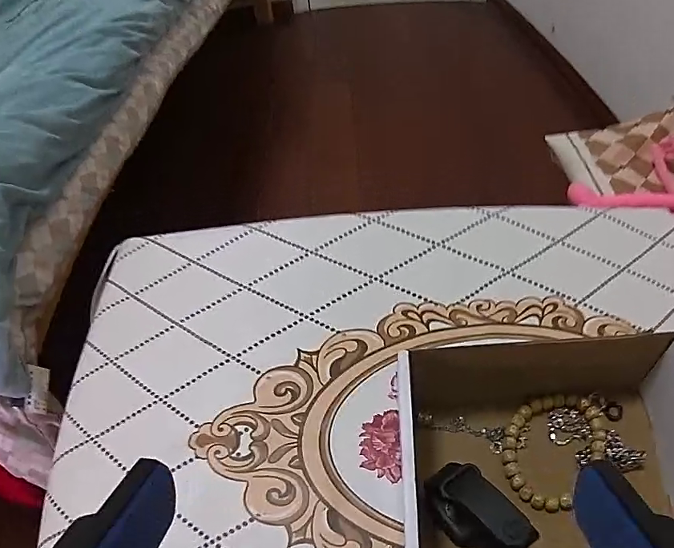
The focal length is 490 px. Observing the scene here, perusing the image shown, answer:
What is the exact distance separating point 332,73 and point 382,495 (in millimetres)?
1616

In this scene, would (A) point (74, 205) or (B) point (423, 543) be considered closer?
(B) point (423, 543)

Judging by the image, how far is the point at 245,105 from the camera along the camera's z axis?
61.08 inches

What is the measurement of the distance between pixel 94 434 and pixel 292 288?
0.196 m

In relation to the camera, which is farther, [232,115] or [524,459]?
[232,115]

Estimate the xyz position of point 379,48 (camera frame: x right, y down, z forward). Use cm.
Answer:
(15.2, -88.5, 178.1)

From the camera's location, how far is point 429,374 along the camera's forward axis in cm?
28.0

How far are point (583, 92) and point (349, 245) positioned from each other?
4.479 ft

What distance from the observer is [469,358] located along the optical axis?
0.885 ft

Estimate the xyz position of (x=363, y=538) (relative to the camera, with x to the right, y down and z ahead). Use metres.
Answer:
(0.014, 0.156, 0.262)

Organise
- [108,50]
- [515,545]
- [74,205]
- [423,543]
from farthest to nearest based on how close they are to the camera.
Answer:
[108,50]
[74,205]
[423,543]
[515,545]

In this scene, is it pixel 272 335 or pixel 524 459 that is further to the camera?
pixel 272 335

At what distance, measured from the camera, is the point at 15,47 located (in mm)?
659

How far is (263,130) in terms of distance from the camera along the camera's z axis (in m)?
1.422

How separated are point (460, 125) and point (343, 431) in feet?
4.016

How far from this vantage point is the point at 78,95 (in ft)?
1.861

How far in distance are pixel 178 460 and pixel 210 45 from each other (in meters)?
2.121

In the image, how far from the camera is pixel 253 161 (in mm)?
1321

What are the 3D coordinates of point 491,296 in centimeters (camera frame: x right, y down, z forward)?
(12.0, 1.6, 37.1)

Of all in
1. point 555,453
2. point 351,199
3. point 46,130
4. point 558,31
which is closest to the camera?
point 555,453

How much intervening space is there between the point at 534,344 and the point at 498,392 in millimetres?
52

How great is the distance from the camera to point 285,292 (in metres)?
0.397

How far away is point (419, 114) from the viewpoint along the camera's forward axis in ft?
4.636
